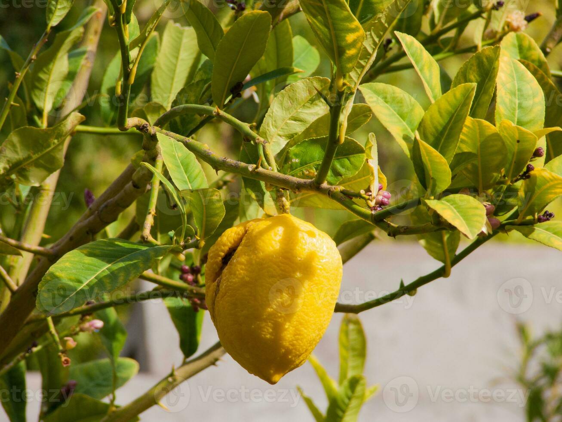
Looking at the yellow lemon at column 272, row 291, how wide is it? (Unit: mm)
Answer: My estimate is 72 mm.
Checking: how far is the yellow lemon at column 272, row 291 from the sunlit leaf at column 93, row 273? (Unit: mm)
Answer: The distance is about 95 mm.
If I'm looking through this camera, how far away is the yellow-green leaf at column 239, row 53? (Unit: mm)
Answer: Roughly 518 mm.
